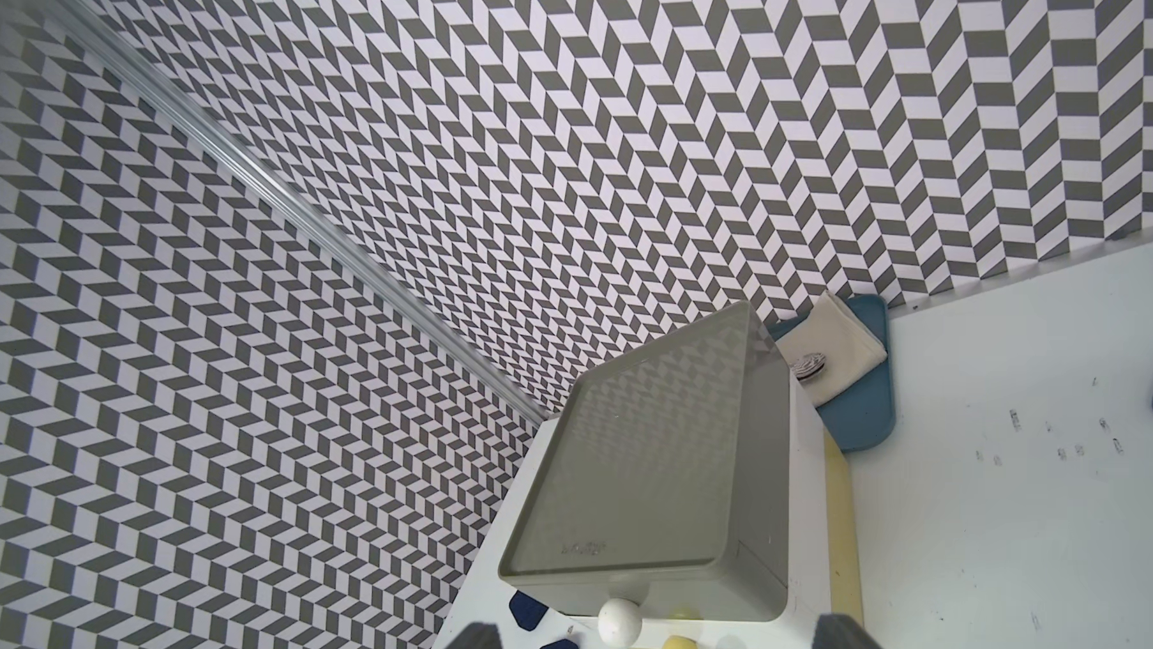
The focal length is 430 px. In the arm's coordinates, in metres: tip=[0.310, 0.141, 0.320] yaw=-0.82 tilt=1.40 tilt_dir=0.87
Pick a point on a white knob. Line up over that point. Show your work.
White knob: at (620, 619)
Spot straight below the gripper: below the image
Gap right in the image ≈ -0.103 m
Gap up in the image ≈ 0.079 m
Image right, in the arm's axes = (cos(yaw), sin(yaw)) = (cos(-0.82), sin(-0.82)) = (0.682, -0.731)
Image up, in the arm's axes = (-sin(yaw), cos(yaw)) = (0.731, 0.682)
Move = gap right × image right + gap up × image up = -0.103 × (0.682, -0.731) + 0.079 × (0.731, 0.682) = (-0.012, 0.129) m
Goal = tip + move = (0.310, 0.141) + (-0.012, 0.129) = (0.298, 0.270) m
Length of the move = √((-0.012)² + 0.129²) = 0.130 m
Lined up before the move (within 0.02 m)? 0.130 ≥ 0.02, so no
